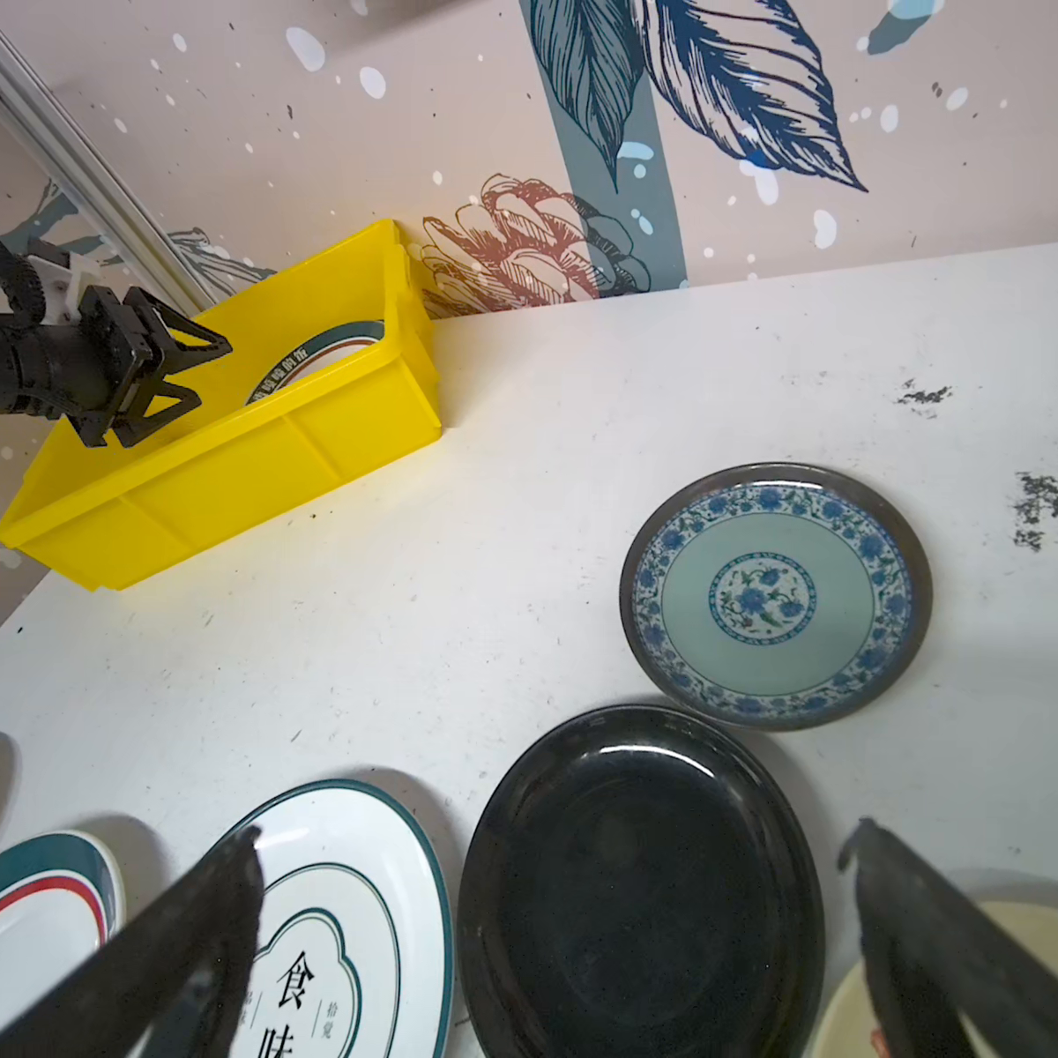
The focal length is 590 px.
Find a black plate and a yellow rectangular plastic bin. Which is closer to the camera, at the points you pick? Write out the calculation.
Black plate: at (637, 897), depth: about 25.5 cm
Yellow rectangular plastic bin: at (114, 512), depth: about 47.2 cm
Compare the depths: 25.5 < 47.2
Closer to the camera: black plate
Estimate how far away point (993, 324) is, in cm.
37.9
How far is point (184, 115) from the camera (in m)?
0.59
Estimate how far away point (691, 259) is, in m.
0.52
